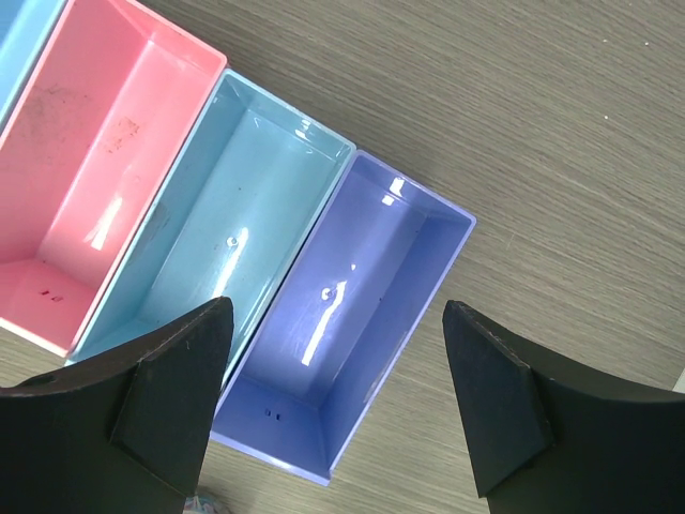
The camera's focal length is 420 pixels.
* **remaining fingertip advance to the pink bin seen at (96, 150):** 5.4 in.
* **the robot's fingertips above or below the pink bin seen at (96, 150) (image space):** Below.
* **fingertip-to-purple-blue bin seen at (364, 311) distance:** 5.7 in.
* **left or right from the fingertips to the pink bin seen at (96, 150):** Left.
